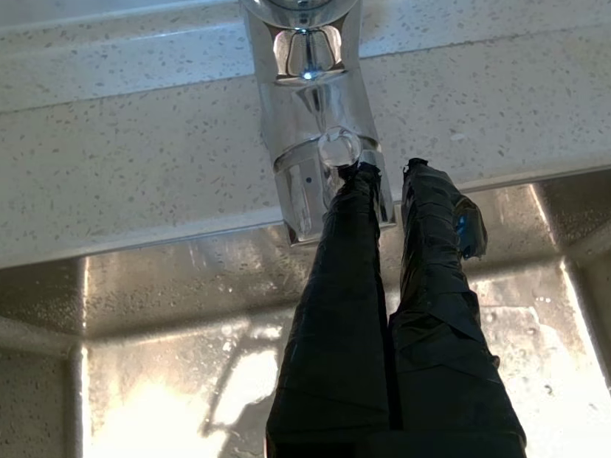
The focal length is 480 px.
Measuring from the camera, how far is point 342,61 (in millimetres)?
182

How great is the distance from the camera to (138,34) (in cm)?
24.4

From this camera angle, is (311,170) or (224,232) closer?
(311,170)

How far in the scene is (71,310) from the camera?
1.144 ft

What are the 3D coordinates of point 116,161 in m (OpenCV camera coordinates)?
(-0.100, -0.035, 0.257)

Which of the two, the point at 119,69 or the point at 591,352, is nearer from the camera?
the point at 119,69

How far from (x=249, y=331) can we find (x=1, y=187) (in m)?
0.227

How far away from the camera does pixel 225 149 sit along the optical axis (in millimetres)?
258

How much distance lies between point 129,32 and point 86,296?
0.172 meters

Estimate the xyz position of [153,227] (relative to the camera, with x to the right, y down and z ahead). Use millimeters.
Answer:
(-76, -1, 246)

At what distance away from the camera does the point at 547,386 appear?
1.328ft

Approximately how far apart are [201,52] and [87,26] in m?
0.057

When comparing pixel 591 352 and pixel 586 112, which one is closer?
pixel 586 112

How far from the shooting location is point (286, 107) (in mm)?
189

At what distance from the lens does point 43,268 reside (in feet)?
0.854

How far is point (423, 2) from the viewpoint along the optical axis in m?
0.249

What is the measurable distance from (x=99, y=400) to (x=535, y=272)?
15.66 inches
